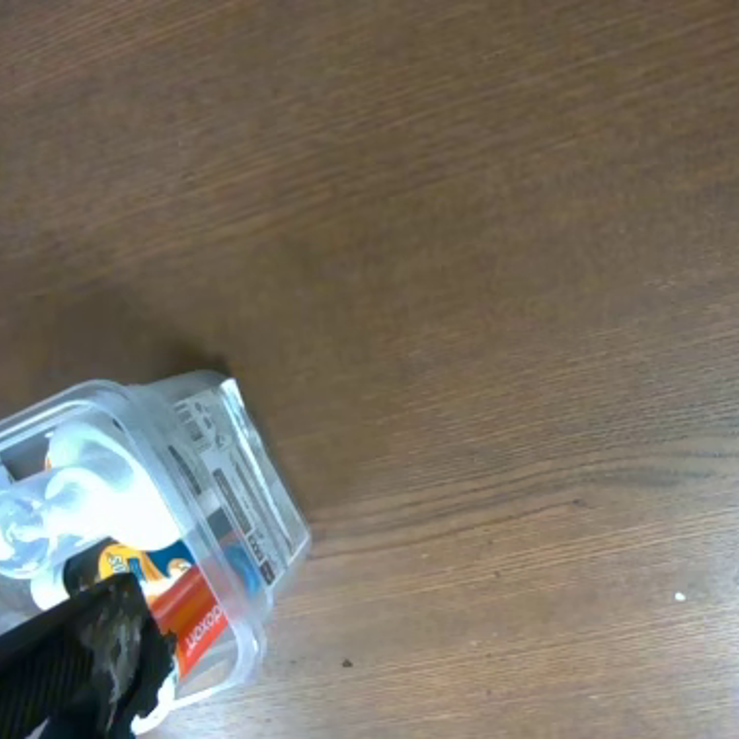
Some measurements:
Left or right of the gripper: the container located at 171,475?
The container located at 171,475 is positioned to the gripper's left.

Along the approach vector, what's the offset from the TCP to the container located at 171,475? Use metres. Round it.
The remaining forward travel before the fingers are even with the container located at 171,475 is 0.14m.

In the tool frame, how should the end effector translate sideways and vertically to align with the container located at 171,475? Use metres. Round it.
The in-plane displacement from the gripper axis to the container located at 171,475 amounts to 0.11m to the left and 0.07m down.

